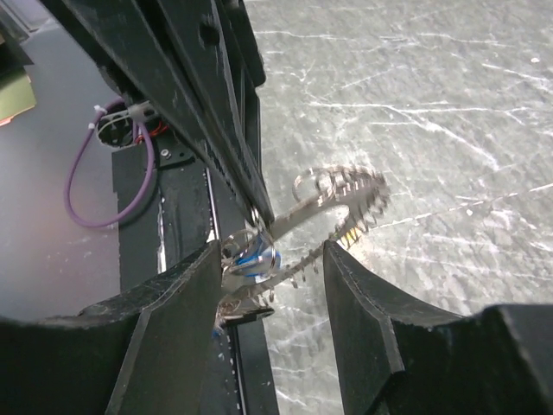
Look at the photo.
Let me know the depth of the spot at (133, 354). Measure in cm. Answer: 6 cm
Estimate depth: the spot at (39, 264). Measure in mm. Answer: 417 mm
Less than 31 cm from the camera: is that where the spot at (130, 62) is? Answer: yep
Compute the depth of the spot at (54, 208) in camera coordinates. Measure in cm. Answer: 45 cm
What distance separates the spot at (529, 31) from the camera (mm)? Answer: 482 mm
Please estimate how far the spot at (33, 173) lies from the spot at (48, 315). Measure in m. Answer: 0.21 m
